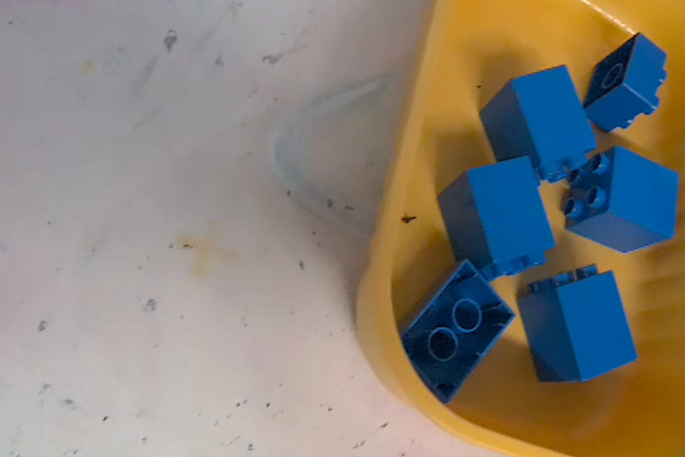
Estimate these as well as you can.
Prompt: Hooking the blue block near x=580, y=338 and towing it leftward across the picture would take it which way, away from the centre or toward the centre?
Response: toward the centre

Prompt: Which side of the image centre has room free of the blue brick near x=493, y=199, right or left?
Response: left

